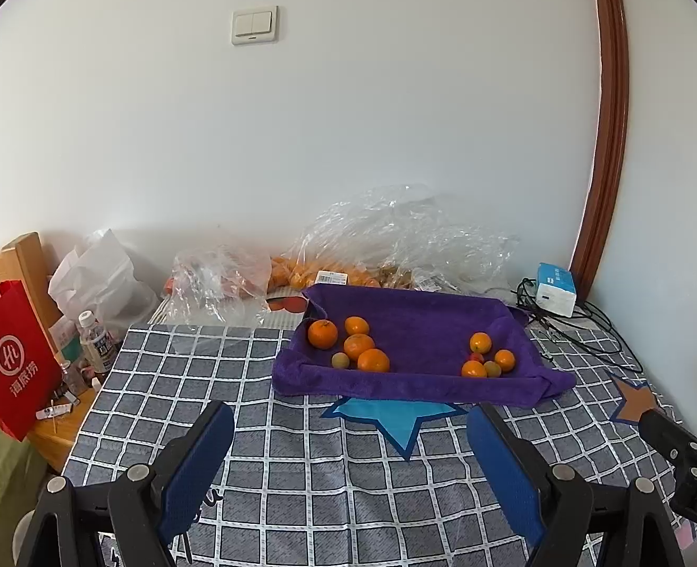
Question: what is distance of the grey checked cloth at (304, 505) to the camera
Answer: Approximately 24.2 cm.

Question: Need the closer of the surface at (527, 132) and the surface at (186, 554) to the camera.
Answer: The surface at (186, 554).

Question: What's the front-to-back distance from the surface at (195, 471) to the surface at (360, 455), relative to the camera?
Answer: Approximately 22.6 cm.

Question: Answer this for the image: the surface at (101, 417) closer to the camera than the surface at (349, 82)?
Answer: Yes.

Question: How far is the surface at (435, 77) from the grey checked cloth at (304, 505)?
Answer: Approximately 69.7 cm.

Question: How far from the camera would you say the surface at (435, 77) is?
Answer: Approximately 52.2 cm.

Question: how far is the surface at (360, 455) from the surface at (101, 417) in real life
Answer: Approximately 32.4 cm.

